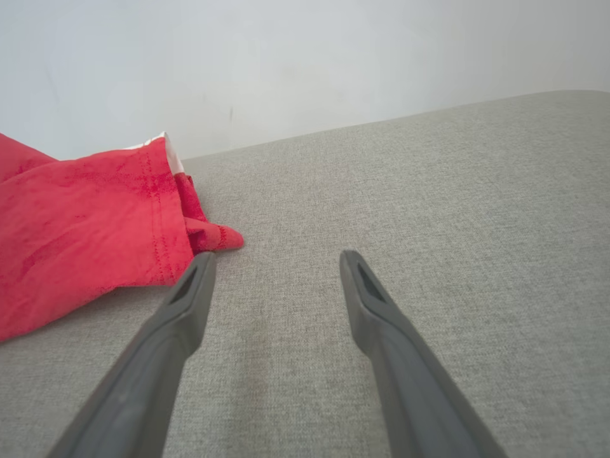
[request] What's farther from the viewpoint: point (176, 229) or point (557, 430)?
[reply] Point (176, 229)
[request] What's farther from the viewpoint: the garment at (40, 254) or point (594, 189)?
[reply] Point (594, 189)
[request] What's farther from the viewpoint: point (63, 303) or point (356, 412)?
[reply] Point (63, 303)
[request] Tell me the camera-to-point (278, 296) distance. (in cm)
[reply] 17.0 cm
